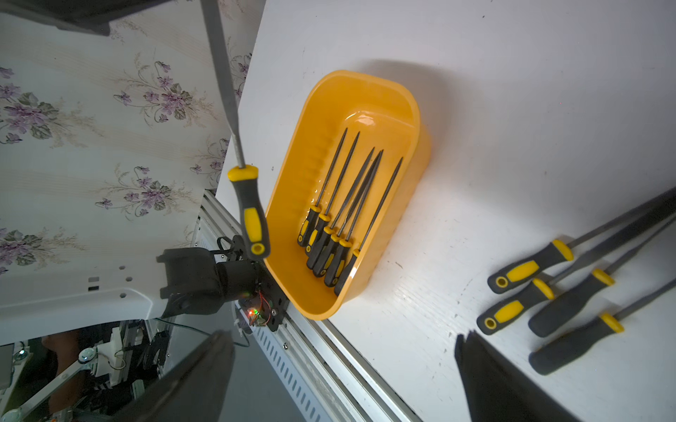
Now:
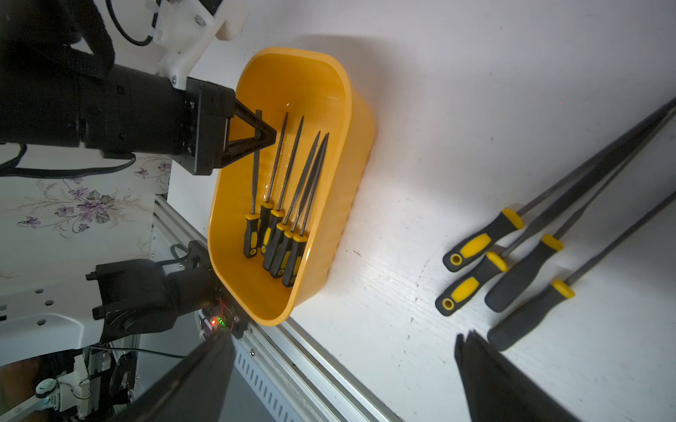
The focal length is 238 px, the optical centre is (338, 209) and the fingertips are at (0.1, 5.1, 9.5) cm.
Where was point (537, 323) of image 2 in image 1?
[582, 352]
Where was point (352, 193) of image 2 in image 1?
[402, 208]
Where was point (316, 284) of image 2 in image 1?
[358, 288]
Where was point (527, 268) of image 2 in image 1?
[575, 298]
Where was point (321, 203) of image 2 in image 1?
[369, 213]
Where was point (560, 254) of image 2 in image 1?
[610, 289]
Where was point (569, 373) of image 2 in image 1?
[612, 408]
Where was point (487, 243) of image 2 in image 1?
[534, 270]
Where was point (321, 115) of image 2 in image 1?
[378, 133]
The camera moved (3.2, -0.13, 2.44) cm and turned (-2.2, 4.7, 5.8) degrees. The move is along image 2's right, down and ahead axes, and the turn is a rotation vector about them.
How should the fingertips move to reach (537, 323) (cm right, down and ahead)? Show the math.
In image 1: (582, 352)
Lens distortion: small
Corrected for the turn = (582, 352) rotated by (2.2, -4.7, -5.8) degrees = (552, 308)
Parallax in x = 552 − 537 = 15 px
Pixels from centre = 552 − 338 = 214 px
Depth = (focal length × move right − pixels from centre × move ahead) ÷ parallax = (238 × 3.2 − 214 × 2.44) ÷ 15 = (761.6 − 522.16) ÷ 15 = 239.44 ÷ 15 = 16.0 cm
Right of the camera ≈ 13.4 cm
Down from the camera ≈ 7.2 cm
From the fingertips = (right, down, depth) − fingertips = (13.4, 7.2, 16.0) − (0.1, 5.1, 9.5) = (13.3, 2.1, 6.5) cm
Would closing now pinch that exact spot? no
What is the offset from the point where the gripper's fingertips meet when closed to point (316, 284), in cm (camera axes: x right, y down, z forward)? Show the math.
In image 1: (358, 288)
Lens distortion: small
Corrected for the turn = (358, 288) rotated by (2.2, -4.7, -5.8) degrees = (346, 276)
Parallax in x = 346 − 316 = 30 px
Pixels from centre = 346 − 338 = 8 px
Depth = (focal length × move right − pixels from centre × move ahead) ÷ parallax = (238 × 3.2 − 8 × 2.44) ÷ 30 = (761.6 − 19.52) ÷ 30 = 742.08 ÷ 30 = 24.7 cm
Right of the camera ≈ -2.3 cm
Down from the camera ≈ 7.3 cm
From the fingertips = (right, down, depth) − fingertips = (-2.3, 7.3, 24.7) − (0.1, 5.1, 9.5) = (-2.4, 2.2, 15.2) cm
Would closing now pinch that exact spot? no
